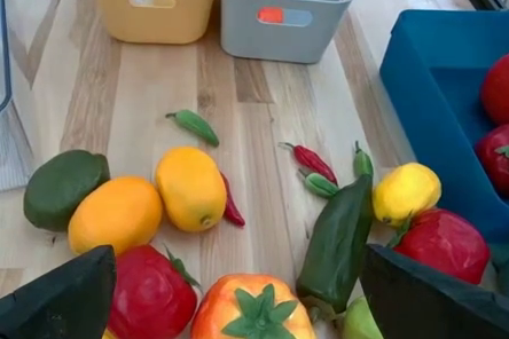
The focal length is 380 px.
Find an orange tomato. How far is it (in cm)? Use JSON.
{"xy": [256, 333], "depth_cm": 21.9}
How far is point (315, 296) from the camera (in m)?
0.267
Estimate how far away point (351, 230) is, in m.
0.298
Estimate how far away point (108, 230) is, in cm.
26.5
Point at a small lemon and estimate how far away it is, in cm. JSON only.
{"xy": [406, 190], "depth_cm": 30.3}
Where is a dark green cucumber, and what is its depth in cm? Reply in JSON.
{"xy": [336, 249], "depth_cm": 28.7}
